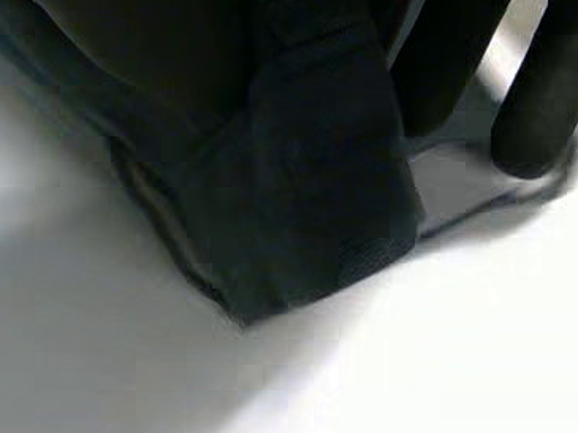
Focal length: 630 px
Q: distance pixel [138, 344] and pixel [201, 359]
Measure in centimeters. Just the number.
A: 3.1
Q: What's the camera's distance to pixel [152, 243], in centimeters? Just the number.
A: 31.6
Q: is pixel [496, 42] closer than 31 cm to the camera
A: no
